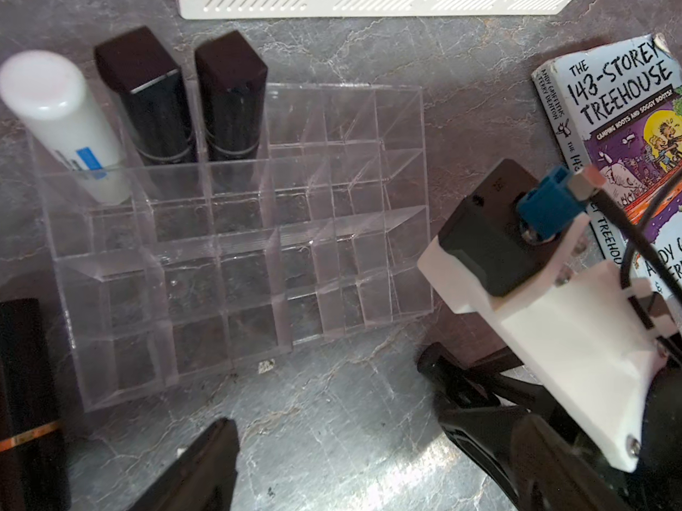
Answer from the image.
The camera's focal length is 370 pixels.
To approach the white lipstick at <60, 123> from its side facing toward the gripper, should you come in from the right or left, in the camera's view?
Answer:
right
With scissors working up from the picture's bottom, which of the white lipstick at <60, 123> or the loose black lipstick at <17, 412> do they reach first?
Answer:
the loose black lipstick
